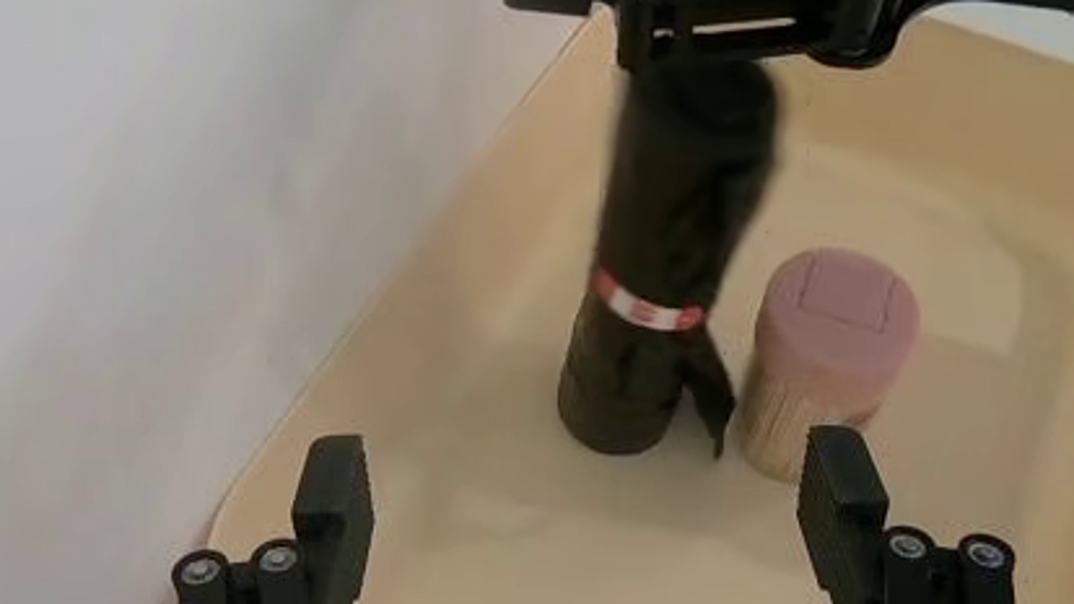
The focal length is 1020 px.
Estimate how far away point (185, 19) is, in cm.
22.6
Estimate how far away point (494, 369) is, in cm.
43.9
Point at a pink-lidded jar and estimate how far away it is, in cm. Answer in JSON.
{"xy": [836, 330], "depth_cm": 33.5}
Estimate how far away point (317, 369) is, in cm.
34.9
